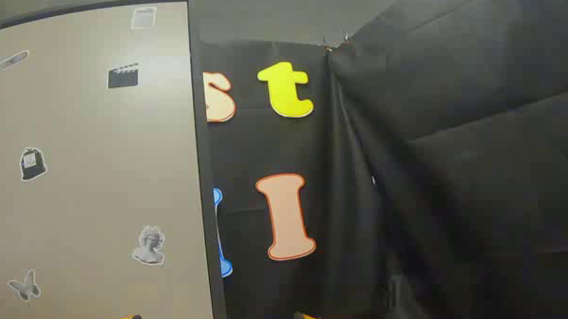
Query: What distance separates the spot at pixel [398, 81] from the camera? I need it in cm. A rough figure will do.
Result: roughly 82 centimeters
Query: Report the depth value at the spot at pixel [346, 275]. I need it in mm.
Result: roughly 800 millimeters
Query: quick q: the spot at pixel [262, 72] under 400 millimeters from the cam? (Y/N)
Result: N
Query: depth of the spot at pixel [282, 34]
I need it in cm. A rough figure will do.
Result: roughly 120 centimeters
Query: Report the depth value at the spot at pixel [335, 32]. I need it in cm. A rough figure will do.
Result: roughly 122 centimeters
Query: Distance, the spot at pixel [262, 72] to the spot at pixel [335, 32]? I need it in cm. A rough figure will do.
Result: roughly 46 centimeters
